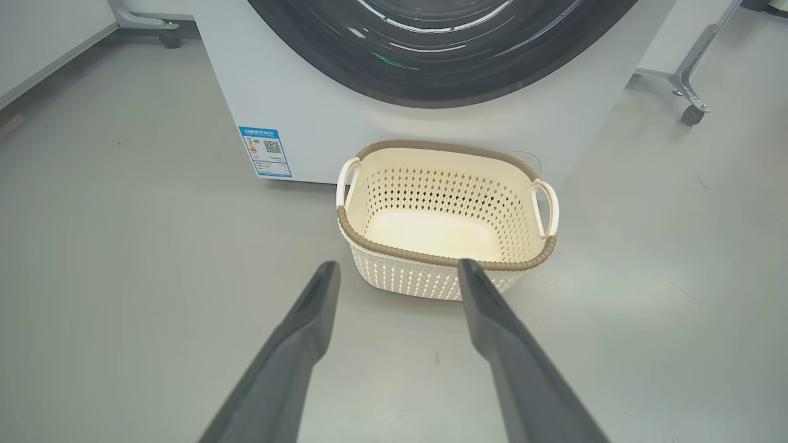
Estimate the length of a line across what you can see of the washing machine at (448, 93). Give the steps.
True size ~ 55.3 cm
Edge pixels: (223, 93), (620, 93)
Apparent size = 620 - 223 = 397 px
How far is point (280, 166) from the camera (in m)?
0.538
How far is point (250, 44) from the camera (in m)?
0.381
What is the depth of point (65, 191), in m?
0.511
